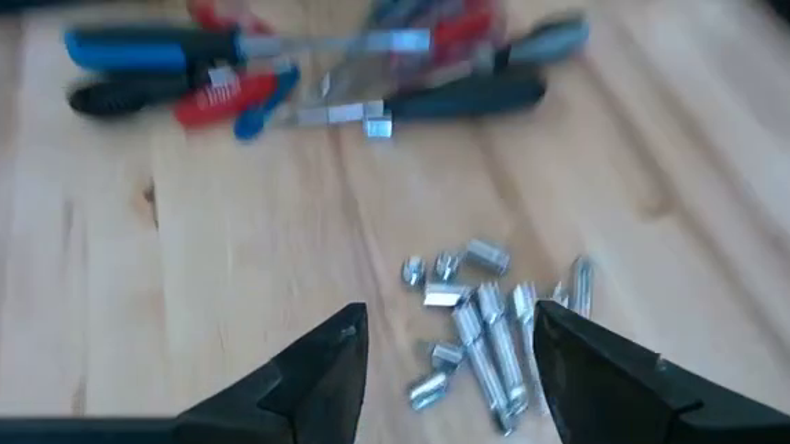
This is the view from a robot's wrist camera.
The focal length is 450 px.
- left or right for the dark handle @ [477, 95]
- right
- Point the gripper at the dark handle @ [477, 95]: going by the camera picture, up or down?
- up
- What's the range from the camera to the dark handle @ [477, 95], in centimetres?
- 31.4 centimetres
